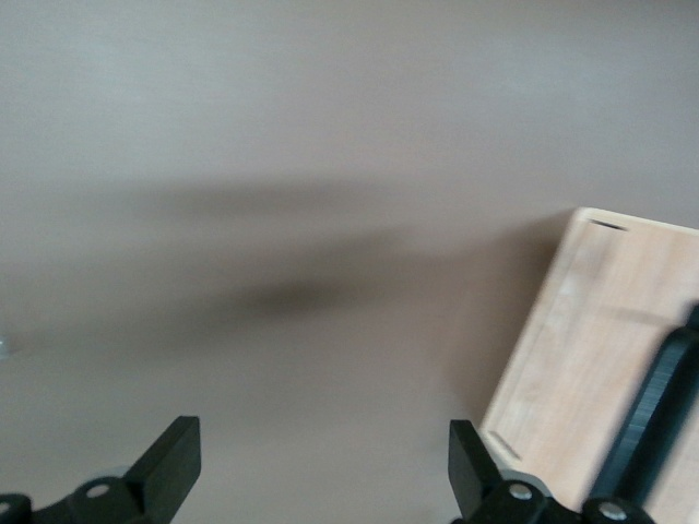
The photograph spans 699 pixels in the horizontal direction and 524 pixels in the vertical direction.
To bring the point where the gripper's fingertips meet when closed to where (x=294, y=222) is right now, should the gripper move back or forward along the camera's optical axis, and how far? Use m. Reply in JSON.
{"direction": "forward", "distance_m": 0.260}

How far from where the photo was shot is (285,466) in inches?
19.96

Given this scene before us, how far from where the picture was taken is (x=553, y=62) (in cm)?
45.6

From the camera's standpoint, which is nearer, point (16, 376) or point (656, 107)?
point (16, 376)

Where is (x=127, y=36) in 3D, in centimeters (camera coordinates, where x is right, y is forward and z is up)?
(-18.0, 33.6, 18.5)

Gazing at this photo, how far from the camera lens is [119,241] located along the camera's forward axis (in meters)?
0.376

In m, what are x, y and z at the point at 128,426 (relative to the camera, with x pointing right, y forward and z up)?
(-0.228, 0.427, -0.161)

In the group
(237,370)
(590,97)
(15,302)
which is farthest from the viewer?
(590,97)

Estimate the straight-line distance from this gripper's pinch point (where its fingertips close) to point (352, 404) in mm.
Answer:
367

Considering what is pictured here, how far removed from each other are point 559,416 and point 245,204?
0.426 metres

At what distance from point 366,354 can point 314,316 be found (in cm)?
8.3

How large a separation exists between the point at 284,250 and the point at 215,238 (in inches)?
2.67

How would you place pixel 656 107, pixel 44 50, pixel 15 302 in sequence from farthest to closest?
1. pixel 656 107
2. pixel 15 302
3. pixel 44 50

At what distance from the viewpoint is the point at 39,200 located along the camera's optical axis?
0.347m

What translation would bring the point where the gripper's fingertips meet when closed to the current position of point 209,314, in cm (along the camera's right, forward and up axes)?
(-13.1, 26.0, 0.5)

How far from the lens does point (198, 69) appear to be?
1.175ft

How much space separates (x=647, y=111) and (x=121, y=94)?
0.581m

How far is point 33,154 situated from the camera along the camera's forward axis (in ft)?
1.106

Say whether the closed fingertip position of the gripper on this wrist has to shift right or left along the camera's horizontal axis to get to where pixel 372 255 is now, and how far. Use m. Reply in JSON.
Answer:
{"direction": "right", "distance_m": 0.034}

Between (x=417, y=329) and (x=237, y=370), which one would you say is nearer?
(x=237, y=370)

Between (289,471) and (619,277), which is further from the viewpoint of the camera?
(289,471)

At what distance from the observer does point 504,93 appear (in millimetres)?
447

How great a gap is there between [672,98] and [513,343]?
0.364 meters

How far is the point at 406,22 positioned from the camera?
0.395 meters

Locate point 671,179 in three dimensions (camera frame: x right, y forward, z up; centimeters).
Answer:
(43.3, 57.2, 12.0)

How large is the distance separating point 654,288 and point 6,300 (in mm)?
607

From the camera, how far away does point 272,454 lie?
19.55 inches
